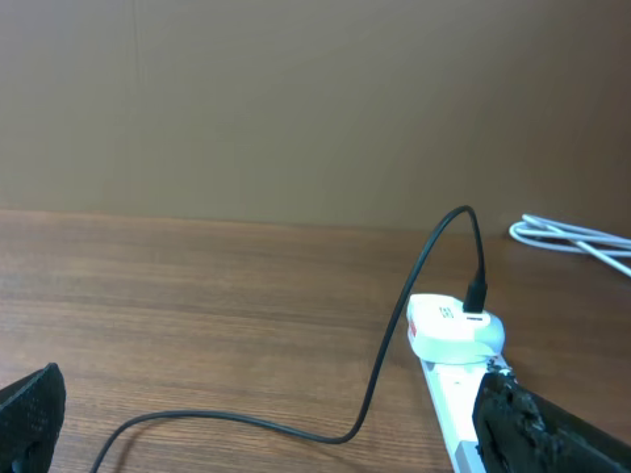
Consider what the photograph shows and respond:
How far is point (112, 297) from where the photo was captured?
0.43 m

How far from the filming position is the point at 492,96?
22.78 inches

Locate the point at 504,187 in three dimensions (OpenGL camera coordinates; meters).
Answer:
(0.265, 0.070, -0.634)

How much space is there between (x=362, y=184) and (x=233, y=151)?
190 mm

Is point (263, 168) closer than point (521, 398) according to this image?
No

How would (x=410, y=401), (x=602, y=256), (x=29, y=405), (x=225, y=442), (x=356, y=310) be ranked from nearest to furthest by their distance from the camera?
(x=29, y=405) < (x=225, y=442) < (x=410, y=401) < (x=356, y=310) < (x=602, y=256)

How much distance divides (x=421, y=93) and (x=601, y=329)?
1.107 ft

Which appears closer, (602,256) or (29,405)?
(29,405)

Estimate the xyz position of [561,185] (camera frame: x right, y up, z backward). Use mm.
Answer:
(344, 71, -636)

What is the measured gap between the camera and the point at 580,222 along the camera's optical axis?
0.66 meters

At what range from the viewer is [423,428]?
1.062 feet

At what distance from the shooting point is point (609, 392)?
0.38 metres

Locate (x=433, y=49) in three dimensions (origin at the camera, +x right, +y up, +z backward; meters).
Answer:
(0.146, 0.235, -0.550)

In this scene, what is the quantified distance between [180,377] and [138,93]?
0.40 metres

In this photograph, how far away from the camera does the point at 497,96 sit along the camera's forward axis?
0.58 meters

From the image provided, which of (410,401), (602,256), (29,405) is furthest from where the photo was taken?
(602,256)

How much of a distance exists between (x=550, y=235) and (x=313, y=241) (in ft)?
1.09

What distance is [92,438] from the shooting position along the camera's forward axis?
283 mm

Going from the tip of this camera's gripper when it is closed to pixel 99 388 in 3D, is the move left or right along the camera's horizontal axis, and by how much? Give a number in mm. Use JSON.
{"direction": "left", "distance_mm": 162}

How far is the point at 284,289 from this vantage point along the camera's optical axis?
0.48m

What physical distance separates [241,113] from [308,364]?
1.170 feet

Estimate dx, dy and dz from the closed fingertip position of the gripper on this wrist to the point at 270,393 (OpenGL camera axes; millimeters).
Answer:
(-26, -91, -244)

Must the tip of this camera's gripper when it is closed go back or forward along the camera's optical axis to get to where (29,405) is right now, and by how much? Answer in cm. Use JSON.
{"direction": "back", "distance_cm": 1.9}

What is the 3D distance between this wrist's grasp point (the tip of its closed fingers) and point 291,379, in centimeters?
27.4

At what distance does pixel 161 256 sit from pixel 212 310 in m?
0.14

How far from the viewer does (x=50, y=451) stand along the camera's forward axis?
8.4 centimetres
